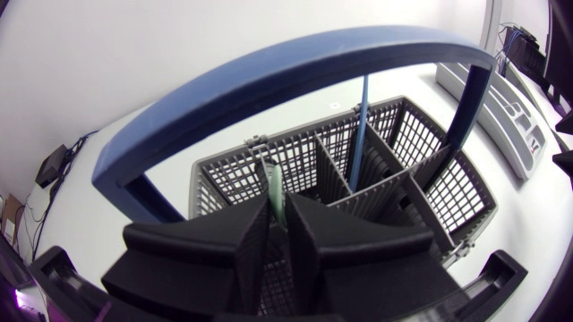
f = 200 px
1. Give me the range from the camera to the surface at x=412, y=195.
0.136 m
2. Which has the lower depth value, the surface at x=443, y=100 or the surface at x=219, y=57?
the surface at x=443, y=100
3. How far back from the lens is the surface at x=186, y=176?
0.306 m
